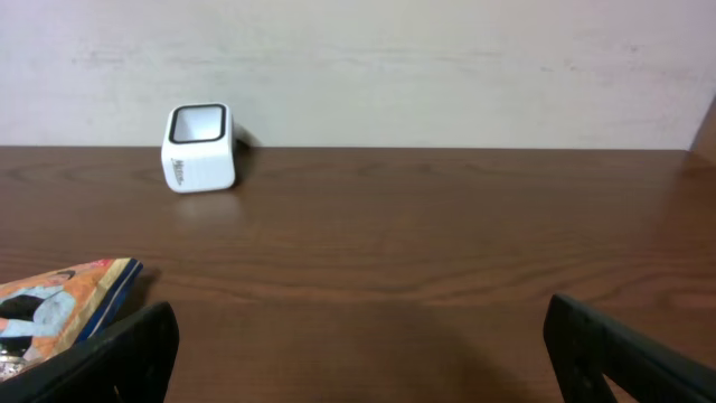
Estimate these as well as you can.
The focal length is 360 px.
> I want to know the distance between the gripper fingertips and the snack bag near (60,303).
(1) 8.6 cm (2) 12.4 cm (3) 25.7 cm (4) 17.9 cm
3
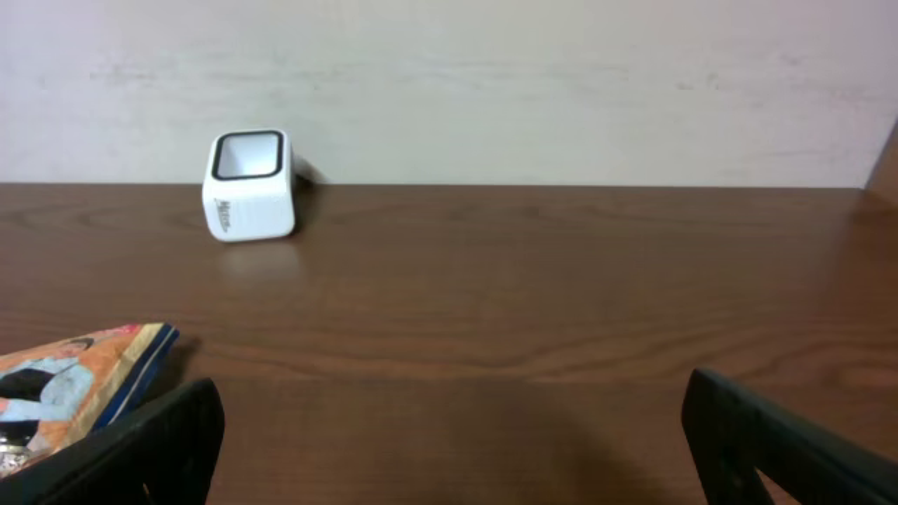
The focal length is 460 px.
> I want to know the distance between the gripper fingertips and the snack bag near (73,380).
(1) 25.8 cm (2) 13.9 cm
1
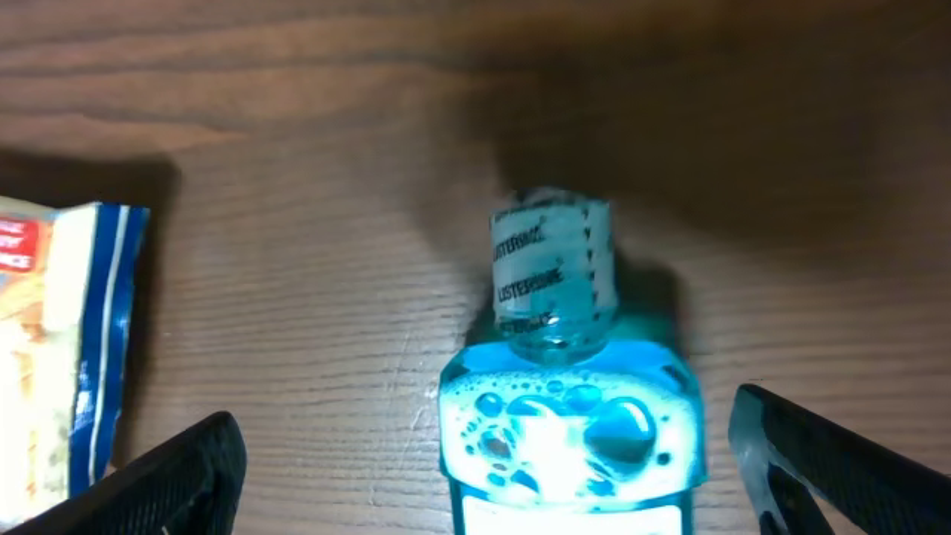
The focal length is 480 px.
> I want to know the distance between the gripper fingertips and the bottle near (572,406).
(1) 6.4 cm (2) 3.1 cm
2
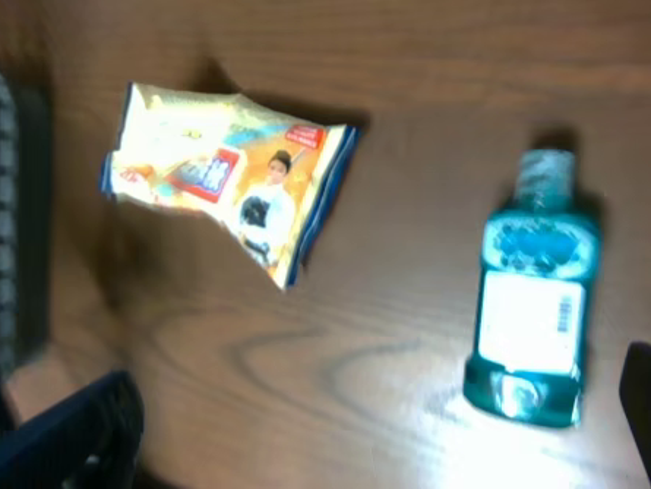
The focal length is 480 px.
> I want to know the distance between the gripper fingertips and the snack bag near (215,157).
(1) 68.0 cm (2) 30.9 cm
2
